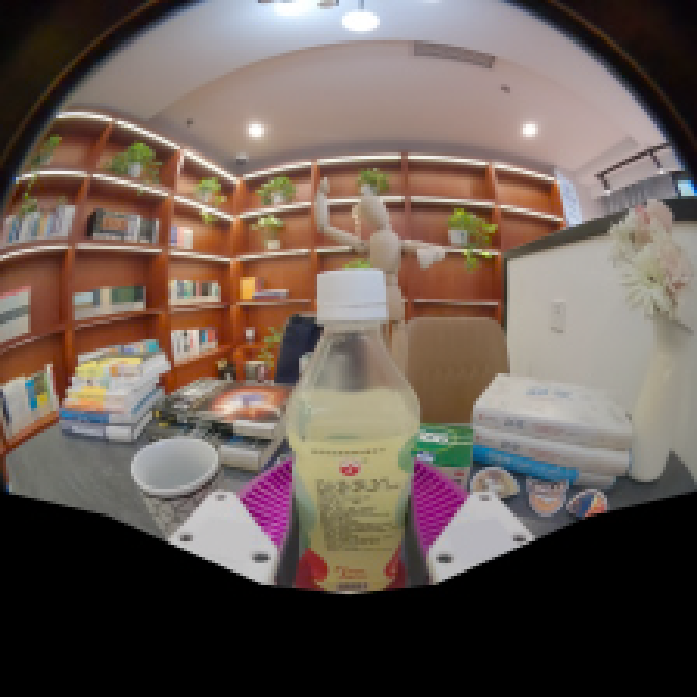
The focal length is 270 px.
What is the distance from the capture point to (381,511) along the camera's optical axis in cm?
9.4

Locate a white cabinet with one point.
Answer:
[592,312]

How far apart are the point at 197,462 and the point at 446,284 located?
233.5 centimetres

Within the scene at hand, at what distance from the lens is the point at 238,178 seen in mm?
2176

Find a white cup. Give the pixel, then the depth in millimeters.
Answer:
(175, 477), 174 millimeters

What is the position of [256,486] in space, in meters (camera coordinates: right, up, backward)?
(-0.039, -0.059, -0.099)

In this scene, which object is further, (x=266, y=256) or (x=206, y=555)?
(x=266, y=256)

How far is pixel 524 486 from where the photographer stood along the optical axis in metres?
0.237

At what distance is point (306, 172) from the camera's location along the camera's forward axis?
226.4 cm

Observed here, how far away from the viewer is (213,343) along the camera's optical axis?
233.4 centimetres

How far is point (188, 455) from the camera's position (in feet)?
0.597

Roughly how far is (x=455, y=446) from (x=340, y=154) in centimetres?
262.6

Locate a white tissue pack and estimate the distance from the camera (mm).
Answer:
[555,418], 238 mm

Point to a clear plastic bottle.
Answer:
[350, 437]

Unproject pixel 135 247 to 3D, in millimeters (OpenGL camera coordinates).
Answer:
(-1332, 618, -1186)

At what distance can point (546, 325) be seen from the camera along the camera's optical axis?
749mm

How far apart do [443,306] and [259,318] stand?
1.768 meters

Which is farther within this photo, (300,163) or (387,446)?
(300,163)

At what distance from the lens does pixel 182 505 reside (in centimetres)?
12.9

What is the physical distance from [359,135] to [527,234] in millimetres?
1807
